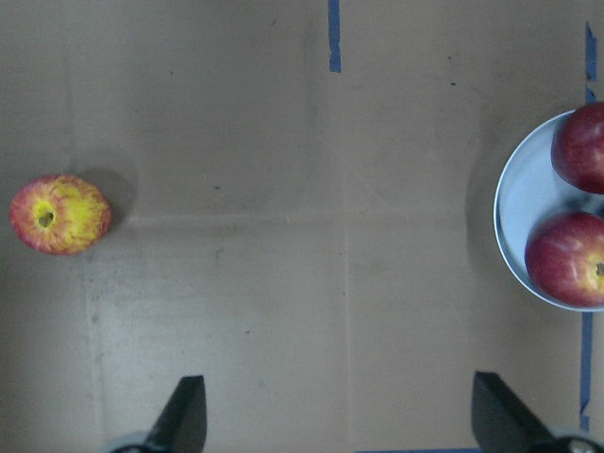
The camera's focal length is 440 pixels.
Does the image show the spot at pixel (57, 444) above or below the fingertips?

below

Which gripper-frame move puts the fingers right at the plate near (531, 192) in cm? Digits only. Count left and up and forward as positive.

[-19.7, 6.4, 25.6]

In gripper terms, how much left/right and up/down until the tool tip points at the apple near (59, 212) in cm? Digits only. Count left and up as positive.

[21.1, 5.0]

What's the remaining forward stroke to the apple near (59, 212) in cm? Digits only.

19.6

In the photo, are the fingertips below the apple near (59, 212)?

yes

